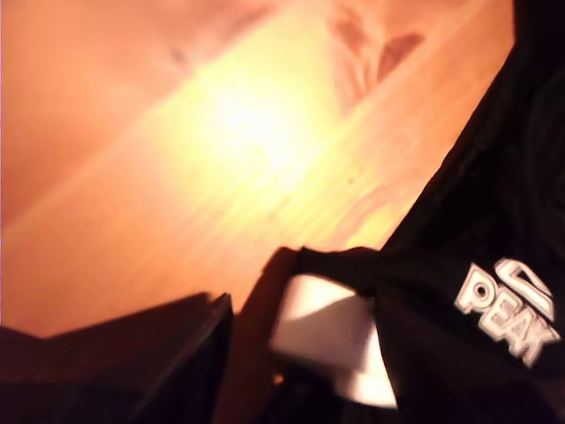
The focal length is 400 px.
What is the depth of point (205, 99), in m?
0.141
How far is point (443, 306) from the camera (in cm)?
13.8
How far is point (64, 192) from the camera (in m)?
0.125
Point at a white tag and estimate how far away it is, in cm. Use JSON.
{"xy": [331, 339], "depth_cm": 13.5}
